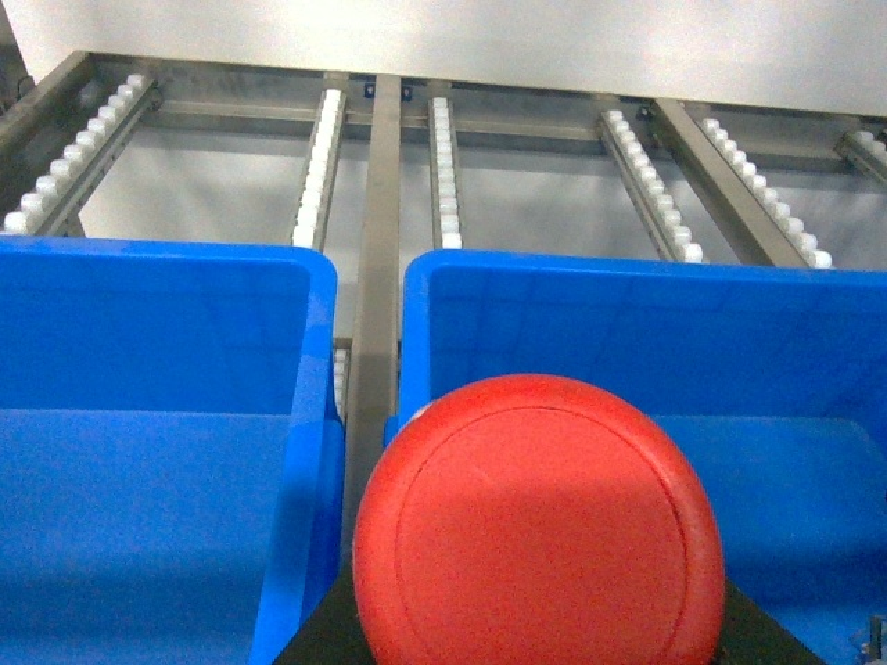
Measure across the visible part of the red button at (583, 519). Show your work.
True size ≈ 4.2 cm
Endpoints: (358, 519), (714, 519)
Size in pixels = 714 − 358 = 356 px
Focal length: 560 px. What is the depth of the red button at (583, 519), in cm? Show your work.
Depth = focal length × true size / size in pixels = 560 × 4.2 / 356 = 6.6 cm
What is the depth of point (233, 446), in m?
0.411
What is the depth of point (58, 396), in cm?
40.5
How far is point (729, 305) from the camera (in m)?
0.376
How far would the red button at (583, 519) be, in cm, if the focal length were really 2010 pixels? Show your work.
Depth = focal length × true size / size in pixels = 2010 × 4.2 / 356 = 23.7 cm
